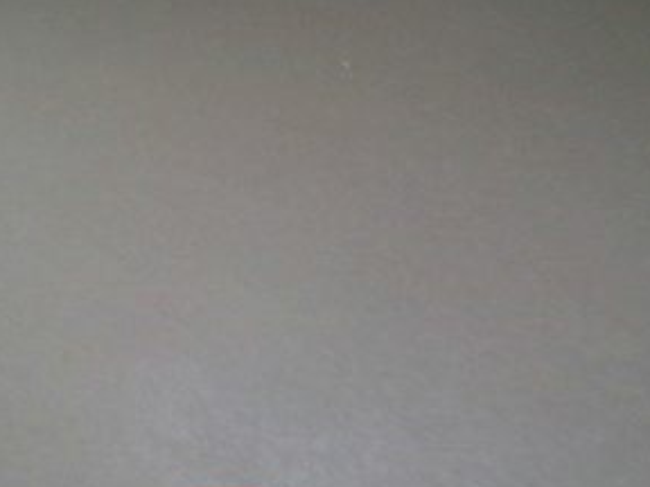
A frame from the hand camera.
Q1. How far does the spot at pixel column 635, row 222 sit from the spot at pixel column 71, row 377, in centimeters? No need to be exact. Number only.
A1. 15

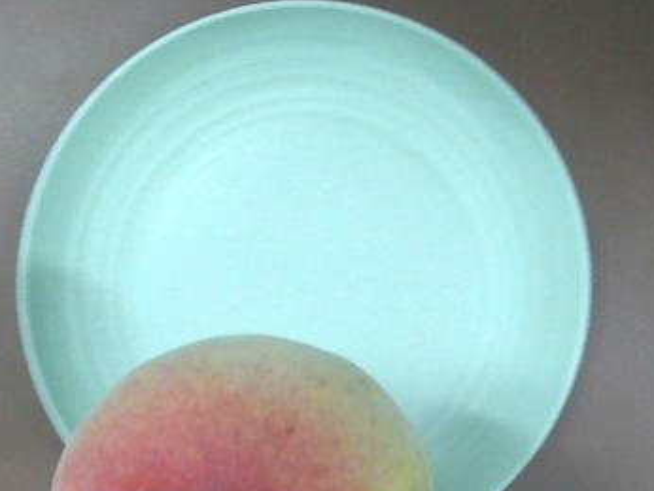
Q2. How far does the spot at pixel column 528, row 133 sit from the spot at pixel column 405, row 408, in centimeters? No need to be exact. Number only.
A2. 13

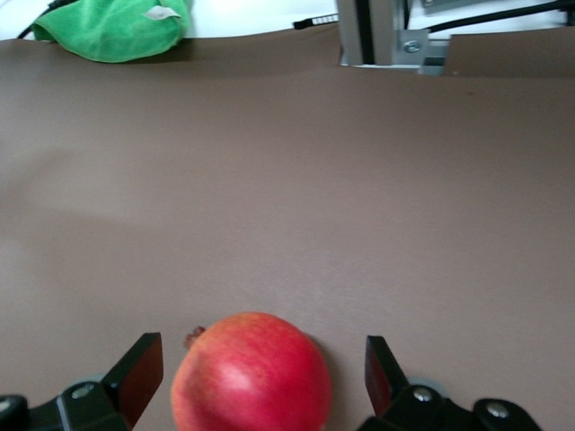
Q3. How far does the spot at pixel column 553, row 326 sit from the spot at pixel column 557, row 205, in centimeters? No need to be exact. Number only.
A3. 7

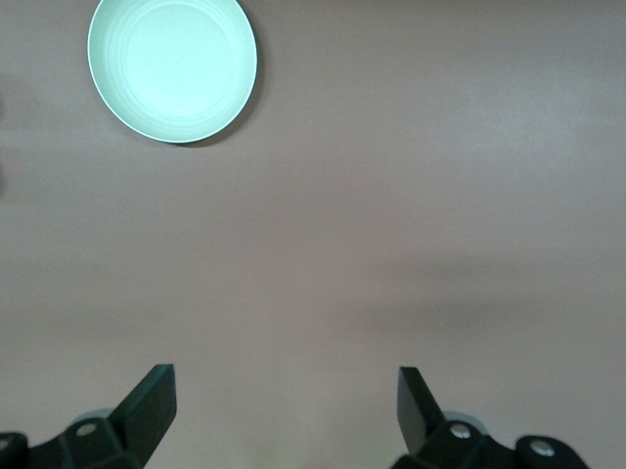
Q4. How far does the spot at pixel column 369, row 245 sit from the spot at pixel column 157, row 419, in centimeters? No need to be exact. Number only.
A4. 48

